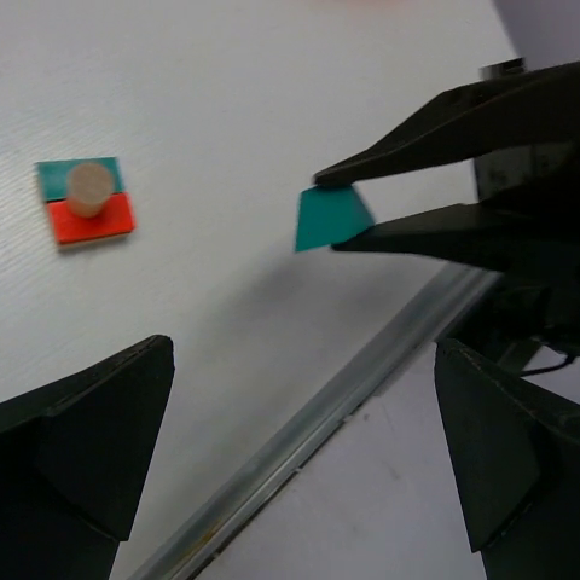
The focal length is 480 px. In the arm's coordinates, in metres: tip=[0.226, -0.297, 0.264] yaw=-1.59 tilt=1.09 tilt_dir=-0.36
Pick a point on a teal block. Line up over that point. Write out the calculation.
Teal block: pixel (334, 214)
Where the gripper would land: (137, 343)
Offset right in the picture ≈ 0.038 m
Offset up in the picture ≈ 0.058 m
Picture right, in the arm's axes = (cos(yaw), sin(yaw)) = (cos(-1.59), sin(-1.59)) = (-0.019, -1.000)
Picture up, in the arm's axes = (-sin(yaw), cos(yaw)) = (1.000, -0.019)
Move = offset right × picture right + offset up × picture up = 0.038 × (-0.019, -1.000) + 0.058 × (1.000, -0.019) = (0.057, -0.039) m
Target = tip + move = (0.226, -0.297) + (0.057, -0.039) = (0.283, -0.336) m
Length of the move = √(0.057² + (-0.039)²) = 0.069 m
Lined up before moving (within 0.02 m)? 0.069 ≥ 0.02, so no
